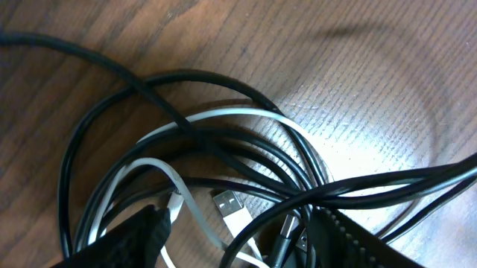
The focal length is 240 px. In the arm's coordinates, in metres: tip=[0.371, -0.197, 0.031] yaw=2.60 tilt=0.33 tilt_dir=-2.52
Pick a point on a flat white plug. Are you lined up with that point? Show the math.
Flat white plug: pixel (226, 205)
Going straight down, the gripper lands at: (230, 191)
Error right in the image ≈ -0.001 m
Error up in the image ≈ -0.011 m
Image right, in the arm's axes = (cos(yaw), sin(yaw)) = (cos(2.60), sin(2.60)) = (-0.857, 0.516)
Image up, in the arm's axes = (-sin(yaw), cos(yaw)) = (-0.516, -0.857)
Move = error right × image right + error up × image up = -0.001 × (-0.857, 0.516) + (-0.011) × (-0.516, -0.857) = (0.007, 0.009) m
Target = tip + move = (0.371, -0.197) + (0.007, 0.009) = (0.378, -0.188) m
Distance to move = √(0.007² + 0.009²) = 0.011 m
Lined up (within 0.02 m)? 0.011 < 0.02, so yes
